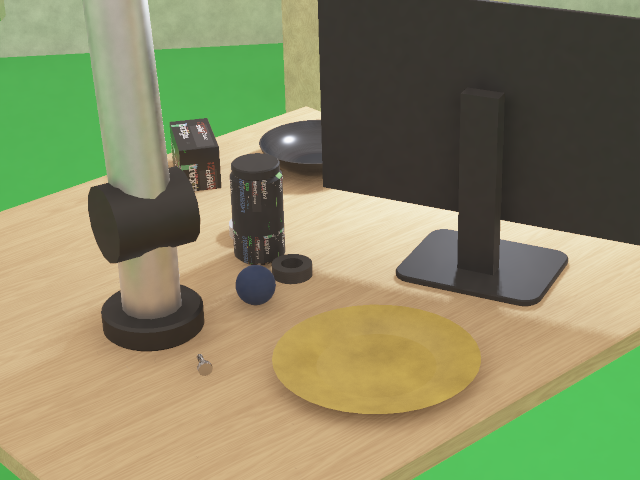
What is the distance between the camera and the plate at <376, 359>, in metres? Return JSON.
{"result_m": 1.82}
Give me the depth of pixel <596, 0>. (Unit: metres) Return JSON.
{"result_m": 5.30}
Report the depth value at the jar at <257, 208>. (Unit: metres) Return JSON.
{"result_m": 2.02}
How far back from the lens is the monitor at <485, 129>, in metres? Return JSON.
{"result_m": 1.91}
Tell me how far into the scene pixel <497, 241> sits, measured from the camera. (Unit: metres) Return JSON.
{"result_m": 1.99}
How long would a straight line from the monitor at <485, 129> to the box at <196, 153> be, in metres? Return JSON.
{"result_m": 0.57}
